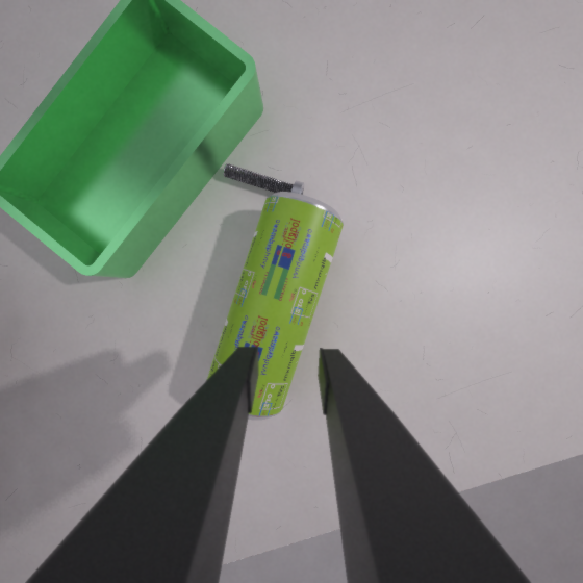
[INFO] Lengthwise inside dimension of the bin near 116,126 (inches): 6.3
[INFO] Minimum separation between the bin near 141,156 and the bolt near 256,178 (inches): 0.3
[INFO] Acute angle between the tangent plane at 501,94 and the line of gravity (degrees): 90
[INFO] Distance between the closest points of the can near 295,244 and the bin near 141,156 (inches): 2.0
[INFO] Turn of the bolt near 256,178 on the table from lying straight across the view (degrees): 18
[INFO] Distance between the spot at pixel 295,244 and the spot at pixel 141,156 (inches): 5.7
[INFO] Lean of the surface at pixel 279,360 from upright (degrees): 56
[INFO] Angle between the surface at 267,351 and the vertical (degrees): 77
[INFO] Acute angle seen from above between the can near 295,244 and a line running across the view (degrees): 72
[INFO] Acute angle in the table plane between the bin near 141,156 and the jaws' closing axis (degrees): 52
